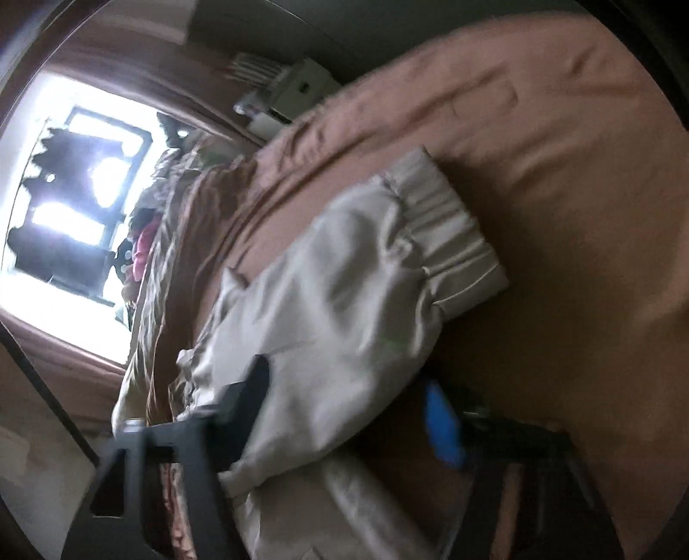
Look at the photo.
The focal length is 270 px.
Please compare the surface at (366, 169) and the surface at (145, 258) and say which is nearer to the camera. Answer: Comparing how far the surface at (366, 169) and the surface at (145, 258) are from the camera, the nearer is the surface at (366, 169).
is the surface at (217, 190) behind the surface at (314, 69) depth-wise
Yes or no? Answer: No.
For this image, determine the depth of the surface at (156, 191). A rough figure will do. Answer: The surface at (156, 191) is at a depth of 1237 millimetres.
